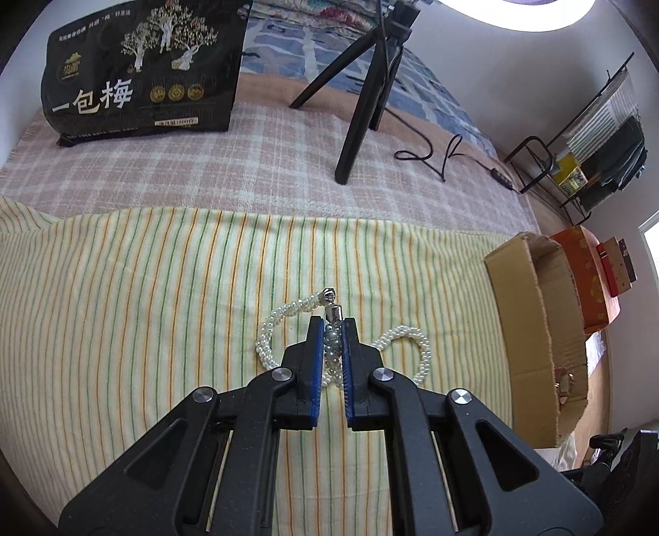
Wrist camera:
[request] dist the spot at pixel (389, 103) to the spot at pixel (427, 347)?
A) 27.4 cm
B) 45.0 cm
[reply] B
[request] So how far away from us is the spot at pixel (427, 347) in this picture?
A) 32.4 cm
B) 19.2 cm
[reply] B
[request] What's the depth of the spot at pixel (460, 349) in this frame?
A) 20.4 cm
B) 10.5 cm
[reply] A
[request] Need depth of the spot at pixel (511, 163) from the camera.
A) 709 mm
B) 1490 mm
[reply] B
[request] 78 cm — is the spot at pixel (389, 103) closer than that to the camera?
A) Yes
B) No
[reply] A
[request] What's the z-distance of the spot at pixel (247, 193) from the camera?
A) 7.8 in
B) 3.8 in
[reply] A
